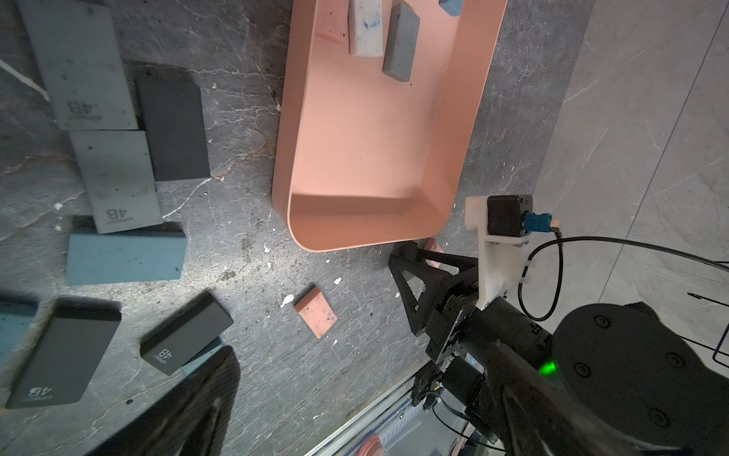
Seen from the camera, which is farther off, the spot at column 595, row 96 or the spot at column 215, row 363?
The spot at column 595, row 96.
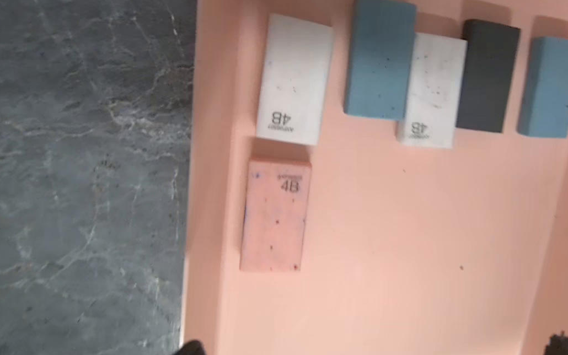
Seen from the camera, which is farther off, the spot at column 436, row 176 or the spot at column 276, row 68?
The spot at column 436, row 176.
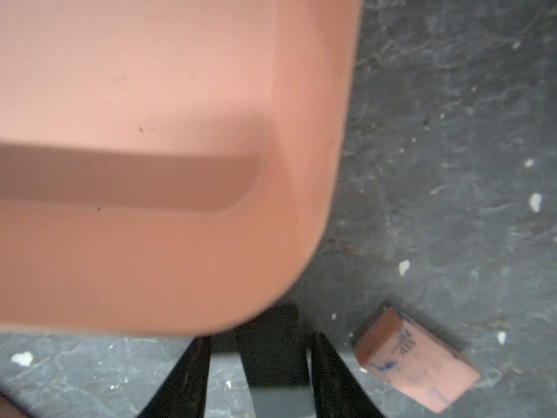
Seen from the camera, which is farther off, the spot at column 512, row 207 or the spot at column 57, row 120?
The spot at column 512, row 207.
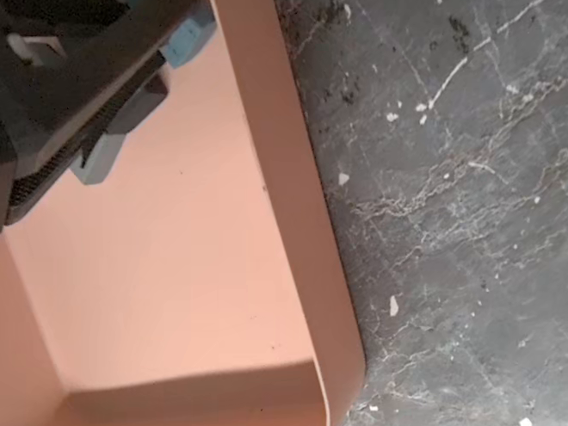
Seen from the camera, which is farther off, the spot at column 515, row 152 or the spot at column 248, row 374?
The spot at column 248, row 374.
